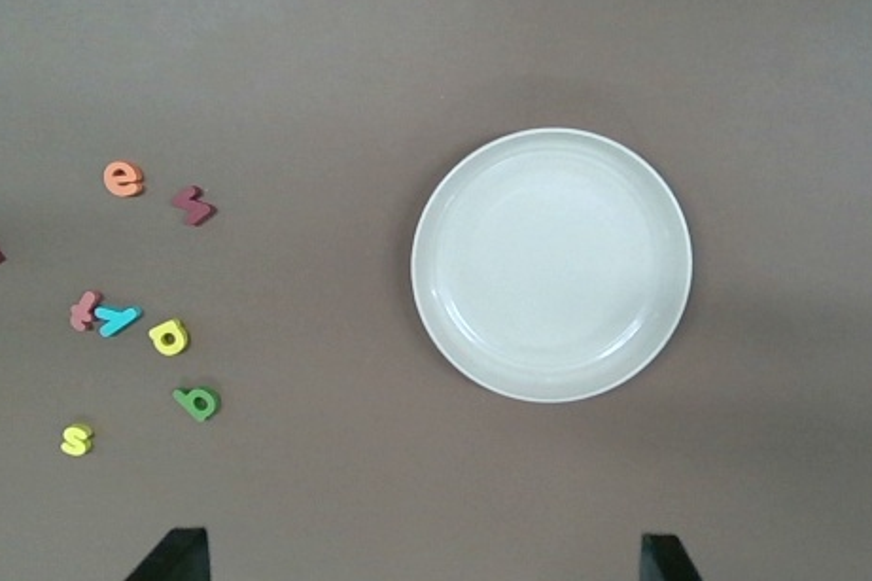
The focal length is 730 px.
Operator: fingertips—the beige plate seen at column 553, row 267 distance? In cm, please. Digits only.
Robot: 38.9
